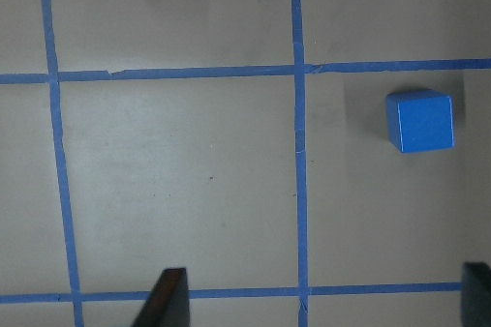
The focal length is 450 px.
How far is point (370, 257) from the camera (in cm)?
47.8
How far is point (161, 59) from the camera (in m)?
0.444
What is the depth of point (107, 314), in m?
0.486
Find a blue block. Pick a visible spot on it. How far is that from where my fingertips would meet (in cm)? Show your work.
Where the fingertips would meet: at (321, 275), depth ≈ 16.0 cm
Blue block: at (420, 127), depth ≈ 40.5 cm
Ahead = object depth - fingertip depth = 40.5 - 16.0 = 24.5 cm
Right of the fingertips ≈ 10.7 cm
Down from the fingertips ≈ -4.5 cm
Total distance = √(ahead² + right² + down²) = √(24.5² + 10.7² + (-4.5)²) = 27.1 cm
